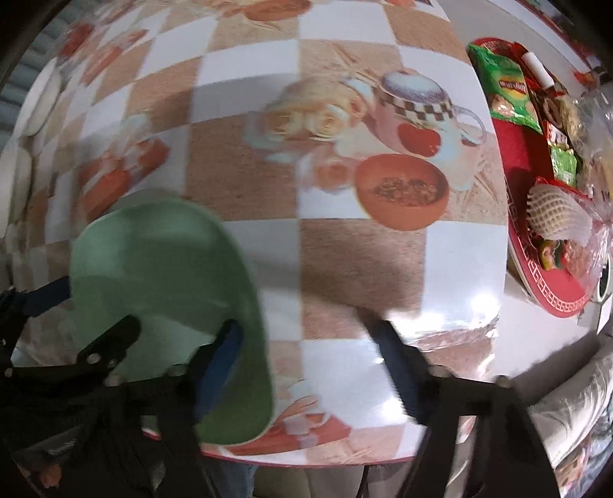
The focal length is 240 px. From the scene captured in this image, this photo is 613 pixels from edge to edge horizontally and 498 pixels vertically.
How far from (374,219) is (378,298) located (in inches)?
1.65

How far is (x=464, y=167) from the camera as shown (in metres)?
0.112

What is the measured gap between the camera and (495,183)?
0.111 metres

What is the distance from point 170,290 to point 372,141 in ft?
0.469

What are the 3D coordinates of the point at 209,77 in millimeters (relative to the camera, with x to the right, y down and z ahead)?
(-66, -123, 114)

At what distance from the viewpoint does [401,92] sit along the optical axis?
110mm

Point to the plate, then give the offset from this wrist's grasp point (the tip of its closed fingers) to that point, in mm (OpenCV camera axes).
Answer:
[161, 268], offset (-89, -31, -8)

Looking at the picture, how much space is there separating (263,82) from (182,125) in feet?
0.188

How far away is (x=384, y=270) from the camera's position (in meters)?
0.120

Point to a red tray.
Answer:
(517, 161)

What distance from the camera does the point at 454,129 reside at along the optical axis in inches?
4.33

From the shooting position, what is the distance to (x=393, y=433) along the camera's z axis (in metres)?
0.127

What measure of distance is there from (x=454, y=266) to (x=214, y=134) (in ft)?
0.524

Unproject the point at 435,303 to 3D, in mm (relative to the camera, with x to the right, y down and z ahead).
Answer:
(73, 26, 120)

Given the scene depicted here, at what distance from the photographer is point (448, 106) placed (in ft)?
0.355

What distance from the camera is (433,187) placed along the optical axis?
4.52 inches
